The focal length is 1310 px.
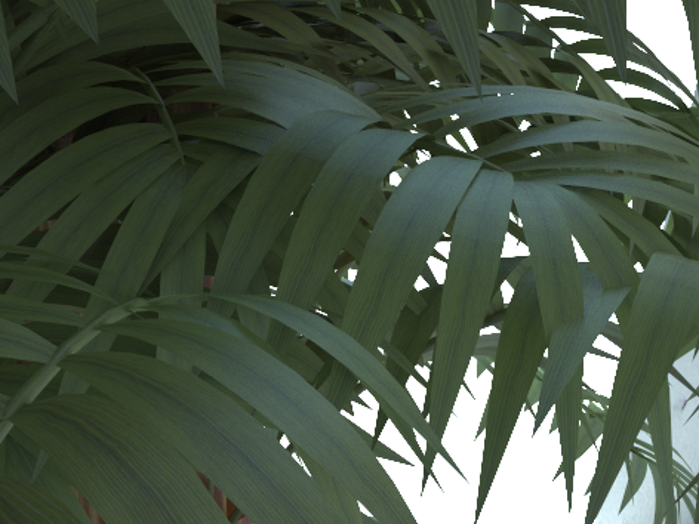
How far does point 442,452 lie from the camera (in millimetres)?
226

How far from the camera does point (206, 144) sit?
0.33 m

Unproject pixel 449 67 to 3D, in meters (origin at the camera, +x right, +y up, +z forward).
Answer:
(0.04, 0.07, 0.48)

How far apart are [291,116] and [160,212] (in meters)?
0.05

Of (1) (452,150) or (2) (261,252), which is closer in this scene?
(2) (261,252)

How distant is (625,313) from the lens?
0.29 m

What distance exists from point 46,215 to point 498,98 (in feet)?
0.44

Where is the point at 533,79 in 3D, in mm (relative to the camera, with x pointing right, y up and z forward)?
(69, 69, 489)

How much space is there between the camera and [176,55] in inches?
16.4

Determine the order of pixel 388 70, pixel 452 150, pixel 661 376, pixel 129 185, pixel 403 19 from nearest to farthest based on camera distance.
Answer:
1. pixel 661 376
2. pixel 129 185
3. pixel 452 150
4. pixel 403 19
5. pixel 388 70

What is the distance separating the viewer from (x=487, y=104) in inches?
14.3

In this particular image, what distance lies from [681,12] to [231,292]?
1610 millimetres

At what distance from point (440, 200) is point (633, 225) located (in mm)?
49

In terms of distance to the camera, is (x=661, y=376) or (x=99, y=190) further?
(x=99, y=190)

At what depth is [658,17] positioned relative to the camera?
74.2 inches

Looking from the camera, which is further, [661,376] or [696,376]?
[696,376]

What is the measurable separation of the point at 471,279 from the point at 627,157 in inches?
3.0

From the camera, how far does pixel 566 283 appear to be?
0.28 metres

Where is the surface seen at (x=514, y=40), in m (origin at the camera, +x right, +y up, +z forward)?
(0.07, 0.09, 0.52)

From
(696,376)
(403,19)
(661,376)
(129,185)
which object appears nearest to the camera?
(661,376)

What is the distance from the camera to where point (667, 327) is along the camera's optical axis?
270 millimetres

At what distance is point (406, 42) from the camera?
522 millimetres

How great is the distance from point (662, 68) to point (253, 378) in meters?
0.41
